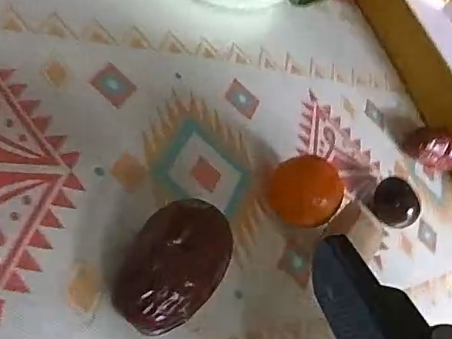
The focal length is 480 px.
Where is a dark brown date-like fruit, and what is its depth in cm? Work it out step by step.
Position in the image: (179, 254)
Edges: (135, 238), (212, 293)
Size in pixels = sqrt((212 - 135)^2 + (293 - 238)^2) = 95 px
Physical size ≈ 3.1 cm
Distance from the camera = focal length * physical size / size in pixels = 480 * 3.1 / 95 = 15.7 cm
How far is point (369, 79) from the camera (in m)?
0.311
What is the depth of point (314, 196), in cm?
18.4
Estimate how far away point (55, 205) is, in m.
0.161
